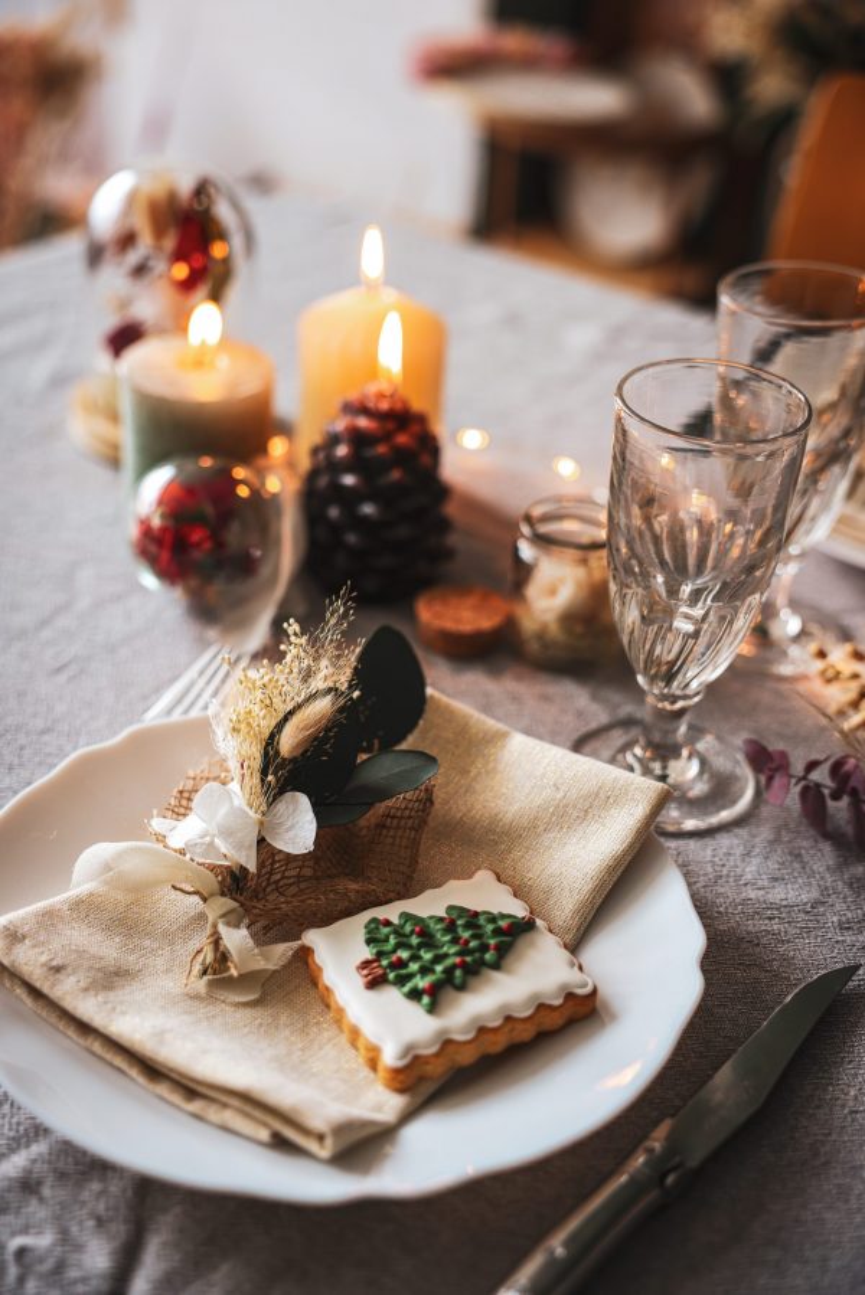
Input: If I set the stemmed glass at x=692, y=562 beside the square gingerbread cookie at x=444, y=980, which one is bigger?
Output: stemmed glass
Input: Ignore everything else; how wide is the lit candle at x=356, y=346 in inches? No need to be exact.
Output: 3
Input: Which is farther from the spot the photo was taken from, the stemmed glass at x=692, y=562 or the lit candle at x=356, y=346?
Output: lit candle
